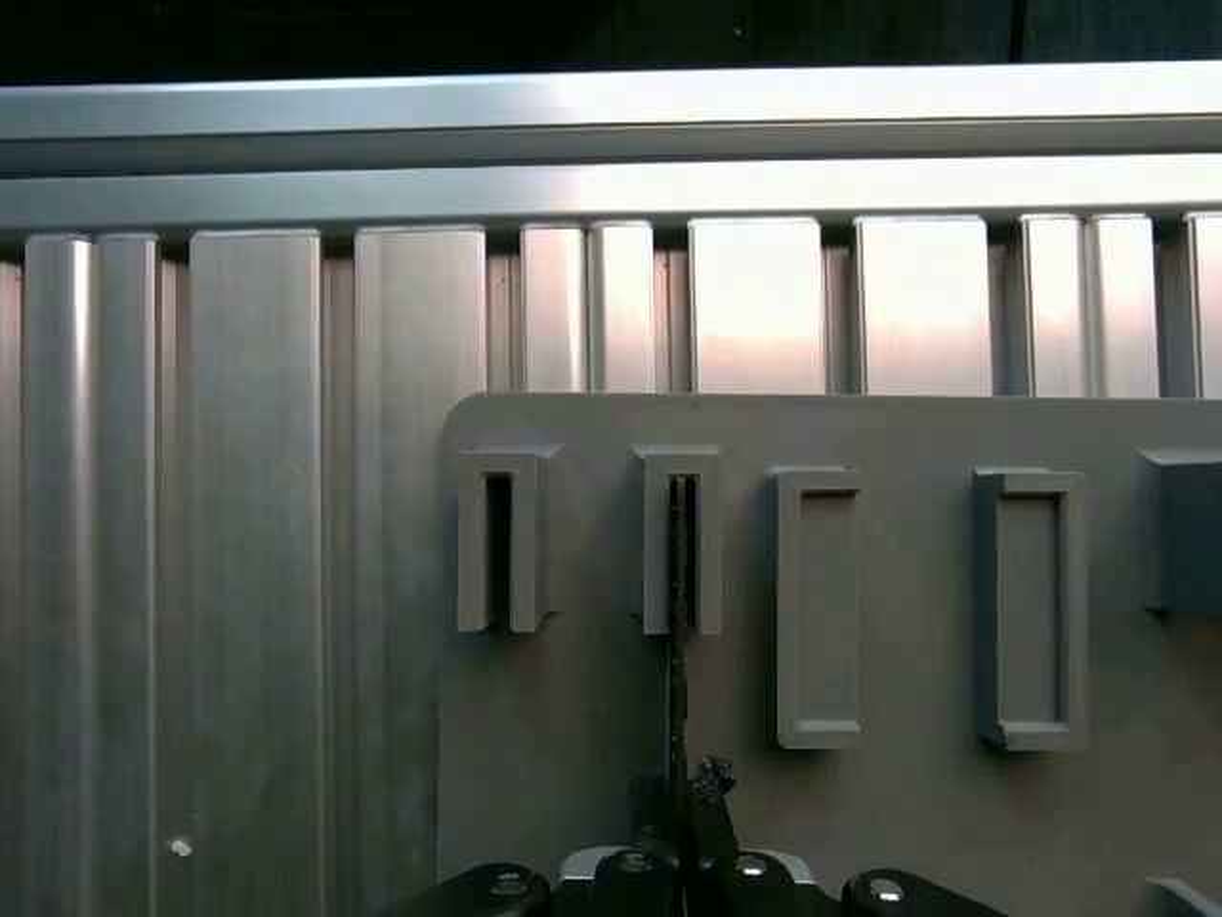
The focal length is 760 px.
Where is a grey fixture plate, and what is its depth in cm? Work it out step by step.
Position in the image: (1058, 830)
Edge pixels: (830, 883), (834, 398)
Span in pixels = √((834 − 830)² + (883 − 398)²) = 485 px
Actual span ≈ 10.9 cm
Depth = focal length × actual span / span in pixels = 760 × 10.9 / 485 = 17.1 cm
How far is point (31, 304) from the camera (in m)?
0.178
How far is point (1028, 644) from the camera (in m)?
0.160
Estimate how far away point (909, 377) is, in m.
0.176
